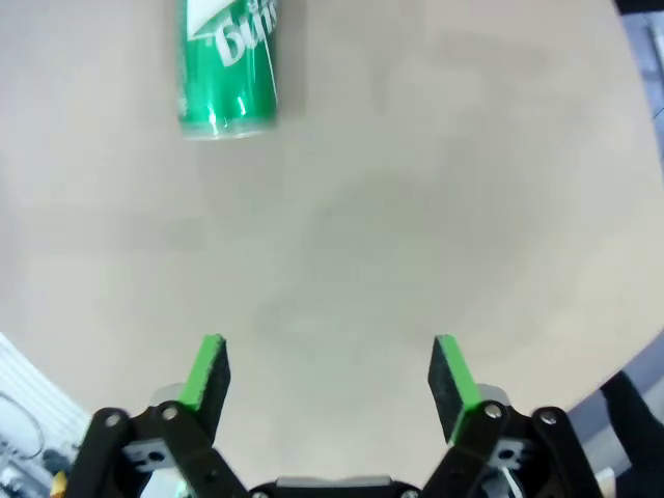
The spot at pixel (296, 44) appears at a camera distance of 190 mm.
Between the spot at pixel (518, 308) and the spot at pixel (10, 211), the one that lies farther from the camera is the spot at pixel (518, 308).
The camera is separated from the spot at pixel (611, 274) by 285 mm.
Straight-line distance, the spot at pixel (518, 308) to the spot at pixel (562, 325): 67 mm.
The spot at pixel (10, 211) and the spot at pixel (296, 44) are 238 mm apart.
Measured from the camera, the spot at pixel (220, 314) is 260 mm away.
Looking through the camera, the spot at pixel (562, 325) is about 303 mm away.
The spot at pixel (611, 274) lies at a distance from the spot at pixel (220, 314) of about 345 mm.
